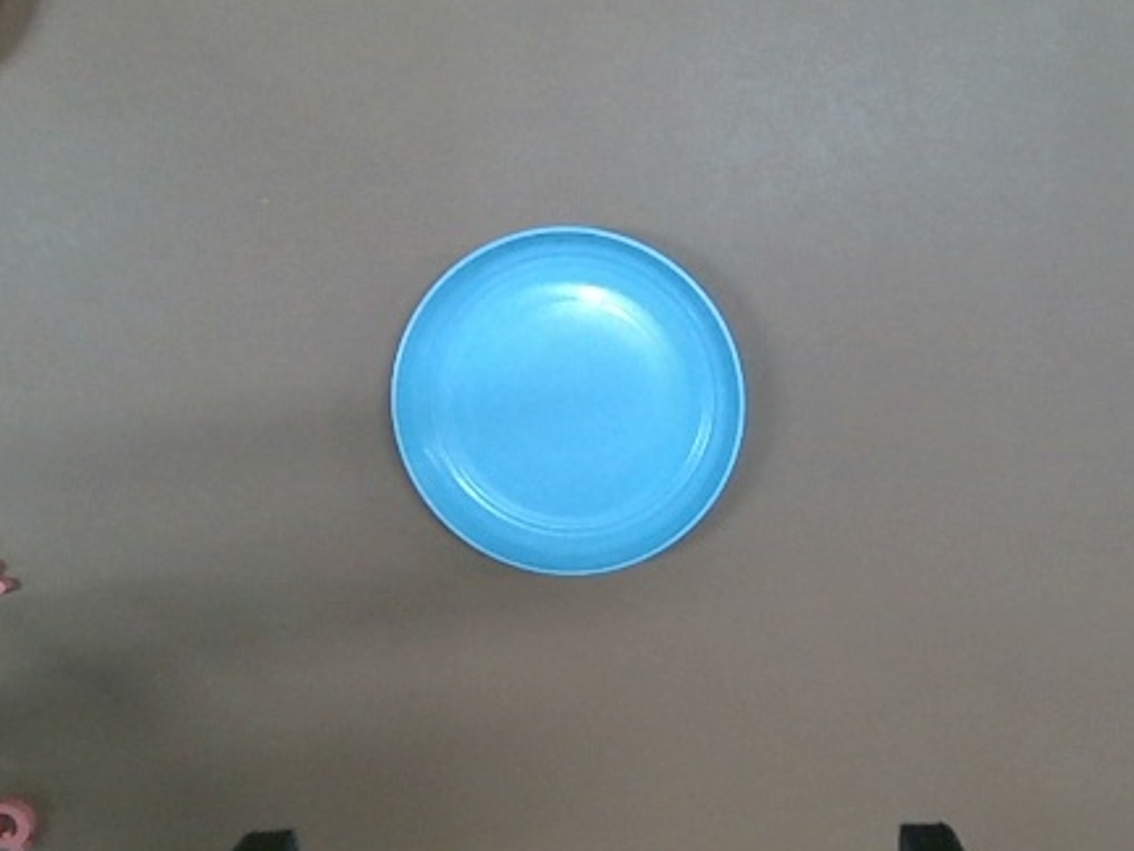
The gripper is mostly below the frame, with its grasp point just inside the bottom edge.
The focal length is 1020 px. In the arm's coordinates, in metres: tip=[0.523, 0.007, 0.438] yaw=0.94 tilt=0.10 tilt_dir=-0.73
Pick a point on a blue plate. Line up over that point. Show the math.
Blue plate: at (565, 397)
Going straight down, the gripper lands at: (651, 411)
Offset right in the picture ≈ -0.049 m
Offset up in the picture ≈ 0.009 m
Picture right, in the arm's axes = (cos(yaw), sin(yaw)) = (cos(0.94), sin(0.94)) = (0.590, 0.808)
Picture up, in the arm's axes = (-sin(yaw), cos(yaw)) = (-0.808, 0.590)
Move = offset right * picture right + offset up * picture up = -0.049 * (0.590, 0.808) + 0.009 * (-0.808, 0.590) = (-0.036, -0.034) m
Goal = tip + move = (0.523, 0.007) + (-0.036, -0.034) = (0.487, -0.027) m
Length of the move = sqrt((-0.036)^2 + (-0.034)^2) = 0.050 m
Lined up before the move (within 0.02 m)? 0.050 >= 0.02, so no
